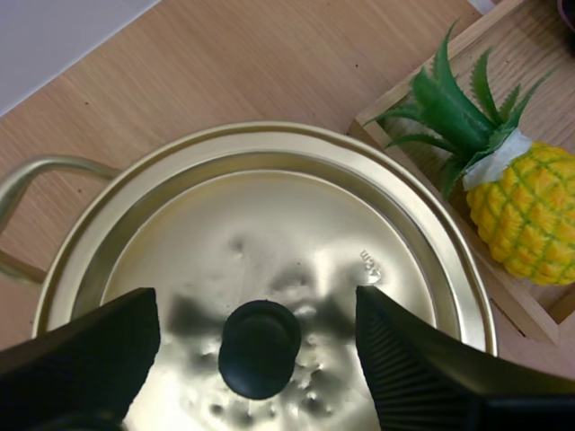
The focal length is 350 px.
the lid camera range ... 0.14 metres
the black knob camera range ... 0.10 metres
width across the black knob ... 0.02 metres
the black knob length ... 0.03 metres
the lid located at x=269, y=243 to the black knob located at x=260, y=349 straight line ... 0.04 metres
